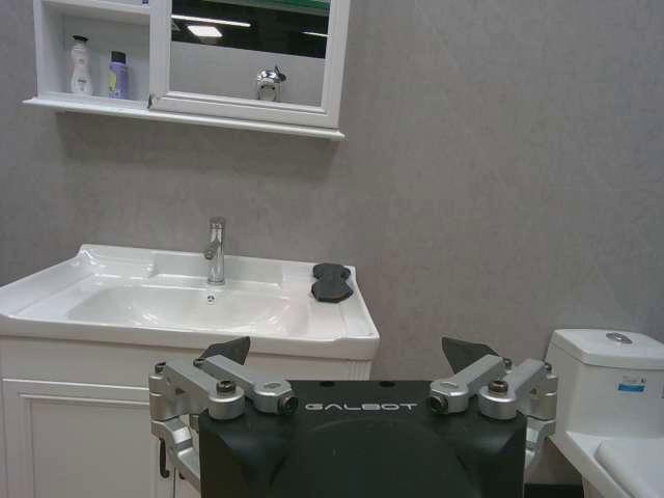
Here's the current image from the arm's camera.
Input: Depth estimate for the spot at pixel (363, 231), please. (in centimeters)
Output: Approximately 112.9 centimeters
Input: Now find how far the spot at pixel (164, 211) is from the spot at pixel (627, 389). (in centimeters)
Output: Approximately 131.8 centimeters
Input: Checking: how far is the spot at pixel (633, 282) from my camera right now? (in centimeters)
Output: Approximately 114.6 centimeters
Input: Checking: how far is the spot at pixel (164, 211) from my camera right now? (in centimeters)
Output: Approximately 111.4 centimeters
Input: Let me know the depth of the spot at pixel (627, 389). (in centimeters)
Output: Approximately 104.4 centimeters
